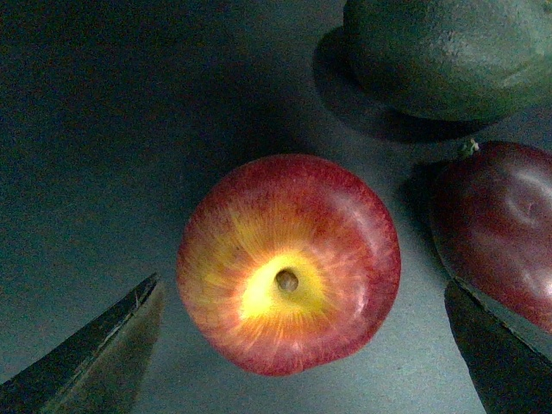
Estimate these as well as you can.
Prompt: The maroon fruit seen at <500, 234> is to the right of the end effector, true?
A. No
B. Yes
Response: B

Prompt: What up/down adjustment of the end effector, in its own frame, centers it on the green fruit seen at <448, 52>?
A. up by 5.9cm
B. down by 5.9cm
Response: A

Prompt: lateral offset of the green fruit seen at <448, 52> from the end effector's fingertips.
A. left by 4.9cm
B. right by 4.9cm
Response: B

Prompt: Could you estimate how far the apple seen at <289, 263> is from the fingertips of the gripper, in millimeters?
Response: 8mm

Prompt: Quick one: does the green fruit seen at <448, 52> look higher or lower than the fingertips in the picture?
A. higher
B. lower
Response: A

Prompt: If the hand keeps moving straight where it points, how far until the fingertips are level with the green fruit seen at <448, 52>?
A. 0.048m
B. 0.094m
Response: A

